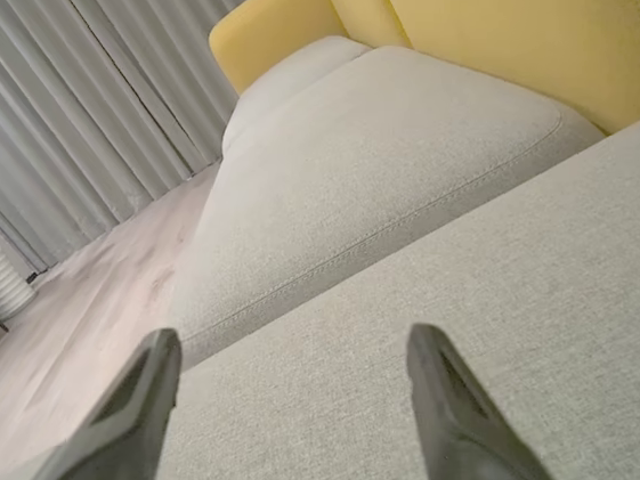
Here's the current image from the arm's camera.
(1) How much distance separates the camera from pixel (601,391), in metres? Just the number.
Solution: 0.23
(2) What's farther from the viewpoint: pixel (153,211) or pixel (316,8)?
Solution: pixel (153,211)
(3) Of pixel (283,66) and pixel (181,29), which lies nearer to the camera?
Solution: pixel (283,66)
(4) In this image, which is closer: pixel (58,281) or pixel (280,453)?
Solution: pixel (280,453)
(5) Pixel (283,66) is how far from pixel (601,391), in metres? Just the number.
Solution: 2.36
